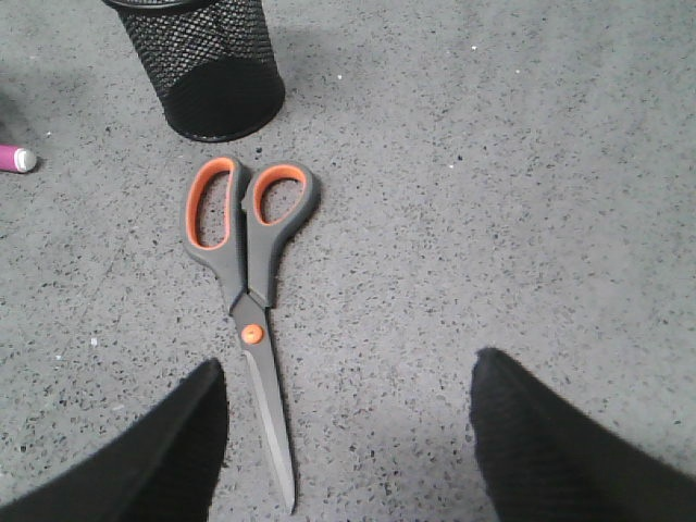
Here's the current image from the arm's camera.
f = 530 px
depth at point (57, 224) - 322 mm
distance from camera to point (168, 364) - 263 mm
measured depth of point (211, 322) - 274 mm
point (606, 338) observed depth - 249 mm
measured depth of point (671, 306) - 255 mm
